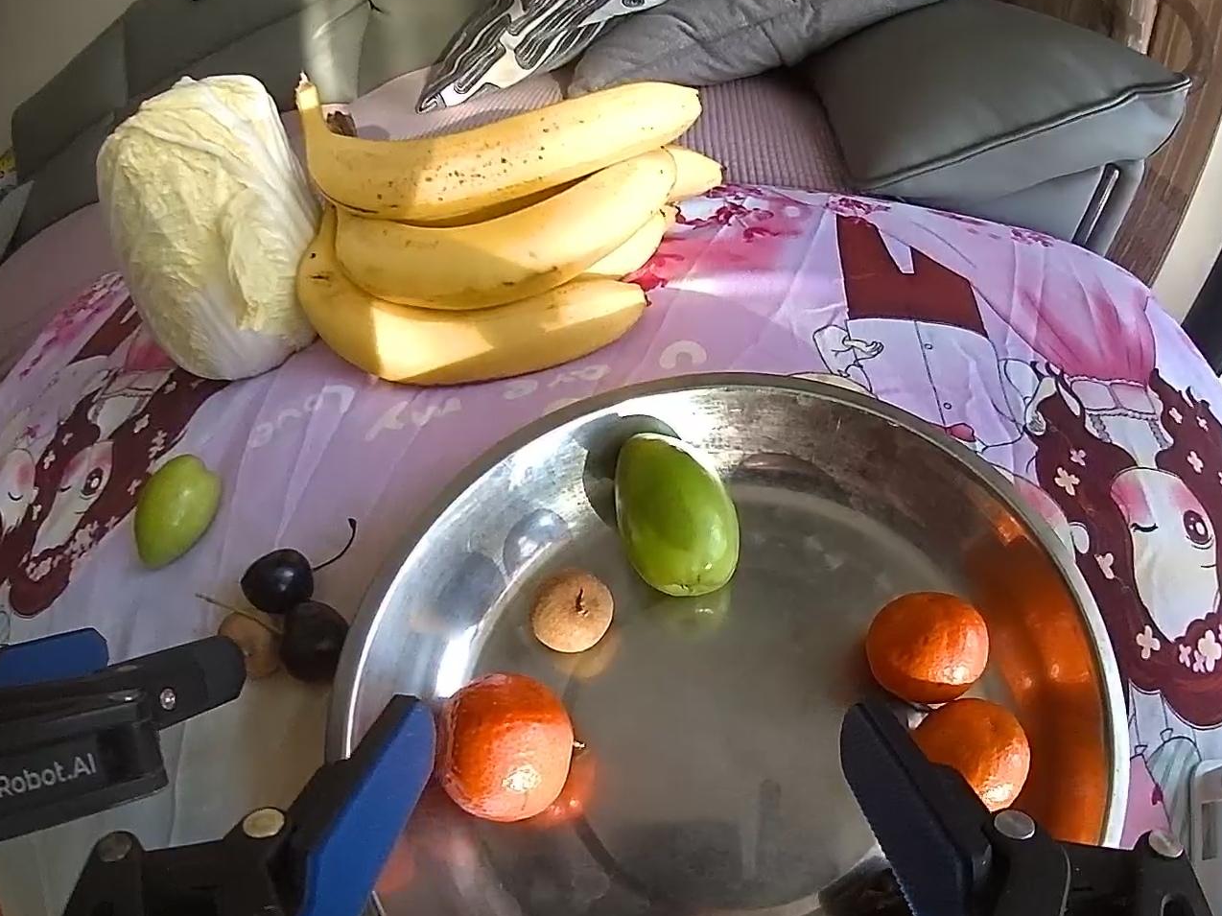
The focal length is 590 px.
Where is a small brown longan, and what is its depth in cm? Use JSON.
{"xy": [572, 612], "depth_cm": 17.1}
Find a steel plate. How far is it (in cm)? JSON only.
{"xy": [718, 880], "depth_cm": 14.8}
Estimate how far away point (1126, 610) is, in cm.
16.9
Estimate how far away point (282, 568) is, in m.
0.186
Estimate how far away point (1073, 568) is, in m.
0.153
